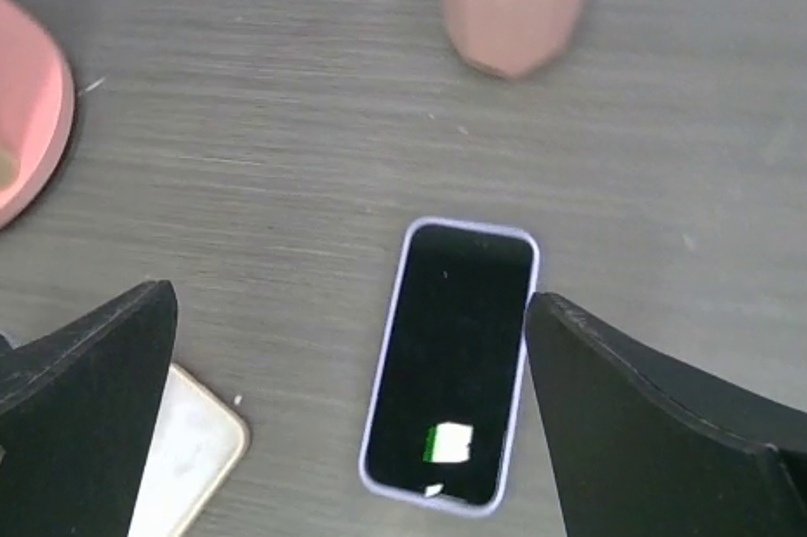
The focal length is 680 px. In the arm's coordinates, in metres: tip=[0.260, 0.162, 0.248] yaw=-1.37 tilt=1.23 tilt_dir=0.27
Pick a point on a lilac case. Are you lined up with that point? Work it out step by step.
Lilac case: at (435, 503)
Where the gripper would land if it went straight down: (427, 407)
Gap right in the picture ~ 0.003 m
Gap up in the picture ~ -0.047 m
Picture right, in the arm's axes = (cos(yaw), sin(yaw)) = (cos(-1.37), sin(-1.37)) = (0.199, -0.980)
Picture up, in the arm's axes = (-sin(yaw), cos(yaw)) = (0.980, 0.199)
Move = gap right * picture right + gap up * picture up = 0.003 * (0.199, -0.980) + (-0.047) * (0.980, 0.199) = (-0.045, -0.012) m
Goal = tip + move = (0.260, 0.162) + (-0.045, -0.012) = (0.215, 0.150) m
Distance to move = sqrt((-0.045)**2 + (-0.012)**2) = 0.047 m
Lined up (within 0.02 m)? 0.047 >= 0.02, so no
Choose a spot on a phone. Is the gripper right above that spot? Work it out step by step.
Phone: at (439, 430)
Where the gripper would land if it went straight down: (427, 407)
Gap right in the picture ~ 0.006 m
Gap up in the picture ~ -0.011 m
Picture right, in the arm's axes = (cos(yaw), sin(yaw)) = (cos(-1.37), sin(-1.37)) = (0.199, -0.980)
Picture up, in the arm's axes = (-sin(yaw), cos(yaw)) = (0.980, 0.199)
Move = gap right * picture right + gap up * picture up = 0.006 * (0.199, -0.980) + (-0.011) * (0.980, 0.199) = (-0.010, -0.008) m
Goal = tip + move = (0.260, 0.162) + (-0.010, -0.008) = (0.250, 0.154) m
Distance to move = sqrt((-0.010)**2 + (-0.008)**2) = 0.013 m
Lined up (within 0.02 m)? 0.013 < 0.02, so yes
